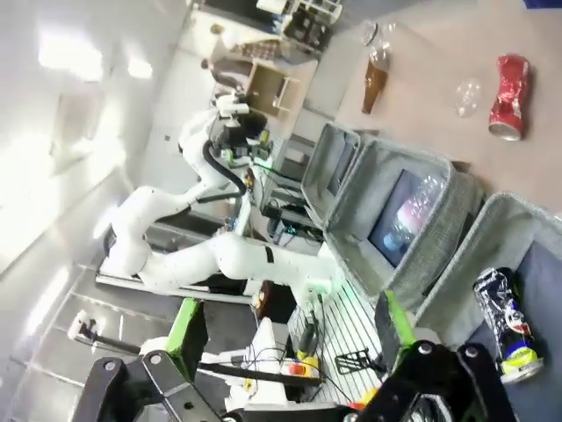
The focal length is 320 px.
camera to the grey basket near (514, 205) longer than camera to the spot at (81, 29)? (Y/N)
N.
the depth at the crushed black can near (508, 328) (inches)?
10.2 inches.
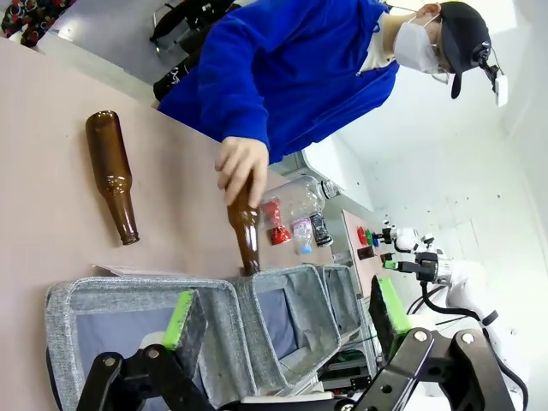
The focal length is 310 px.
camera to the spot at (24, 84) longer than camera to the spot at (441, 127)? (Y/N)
N.
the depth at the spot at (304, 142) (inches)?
33.3 inches.
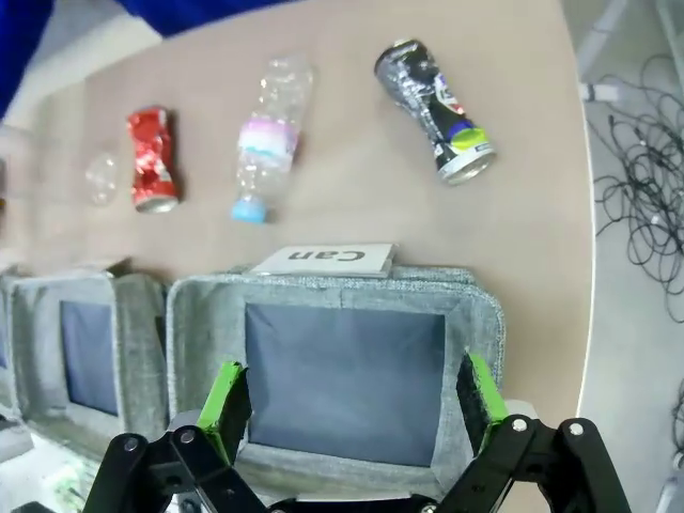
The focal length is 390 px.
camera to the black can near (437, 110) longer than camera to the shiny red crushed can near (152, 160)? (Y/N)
N.
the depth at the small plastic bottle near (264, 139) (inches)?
13.4 inches.
